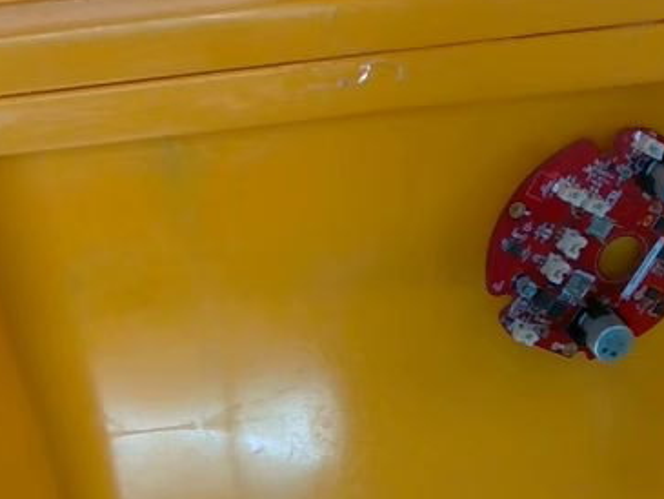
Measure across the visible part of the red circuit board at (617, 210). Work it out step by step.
True size ≈ 9.0 cm
Edge pixels: (543, 347), (658, 136)
Apparent size = √((658 − 543)² + (347 − 136)²) = 240 px
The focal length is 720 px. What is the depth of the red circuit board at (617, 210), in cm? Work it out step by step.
Distance = focal length × true size ÷ apparent size = 720 × 9.0 ÷ 240 = 27.0 cm
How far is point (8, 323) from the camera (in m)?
0.274
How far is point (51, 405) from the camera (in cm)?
28.9
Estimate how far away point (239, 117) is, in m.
0.187
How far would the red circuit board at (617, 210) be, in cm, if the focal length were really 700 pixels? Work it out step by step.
Distance = focal length × true size ÷ apparent size = 700 × 9.0 ÷ 240 = 26.2 cm
